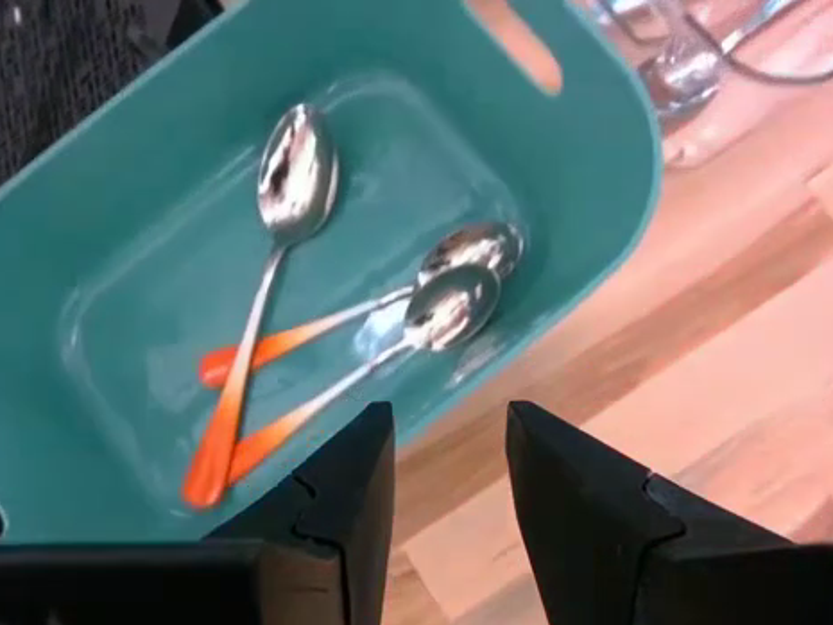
- left/right shift for the teal bin seen at [27, 312]: 186mm left
- TCP to the teal bin seen at [27, 312] along tool axis: 162mm
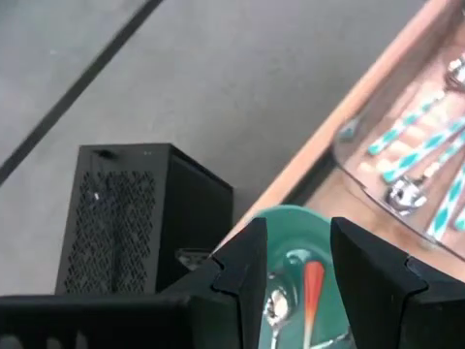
- left/right shift for the orange-handled spoon seen at [313, 268]: 36mm right
- TCP to the orange-handled spoon seen at [313, 268] along tool axis: 193mm
